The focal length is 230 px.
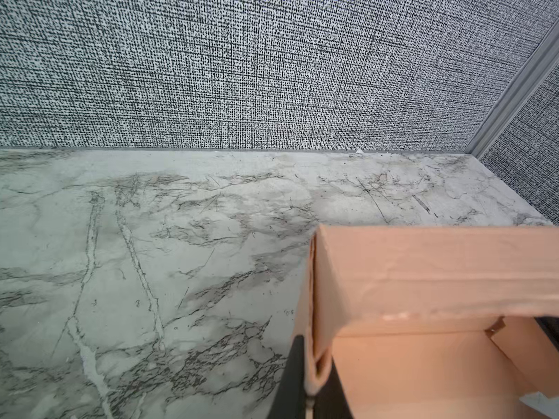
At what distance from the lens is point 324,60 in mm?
396

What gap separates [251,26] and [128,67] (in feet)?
0.588

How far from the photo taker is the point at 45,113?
0.372 m

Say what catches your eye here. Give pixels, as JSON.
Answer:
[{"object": "paper box", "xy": [470, 269]}]

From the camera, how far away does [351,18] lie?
1.192ft

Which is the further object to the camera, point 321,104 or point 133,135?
point 321,104

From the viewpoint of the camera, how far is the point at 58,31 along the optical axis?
323 millimetres

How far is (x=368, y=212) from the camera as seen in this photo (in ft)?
1.174

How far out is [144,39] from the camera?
0.340 metres

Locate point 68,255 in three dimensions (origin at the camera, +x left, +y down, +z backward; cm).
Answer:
(20.7, 4.3, -26.1)

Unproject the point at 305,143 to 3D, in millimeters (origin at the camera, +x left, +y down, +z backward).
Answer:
(-58, -127, -483)

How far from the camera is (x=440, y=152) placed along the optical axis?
1.918 feet

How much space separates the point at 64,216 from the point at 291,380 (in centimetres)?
32.8

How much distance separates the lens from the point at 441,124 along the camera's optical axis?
1.744 feet

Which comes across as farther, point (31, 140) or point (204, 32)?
point (31, 140)

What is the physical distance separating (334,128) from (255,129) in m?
0.160

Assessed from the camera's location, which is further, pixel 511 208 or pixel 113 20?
pixel 511 208

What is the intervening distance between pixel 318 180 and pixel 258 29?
22.6 centimetres
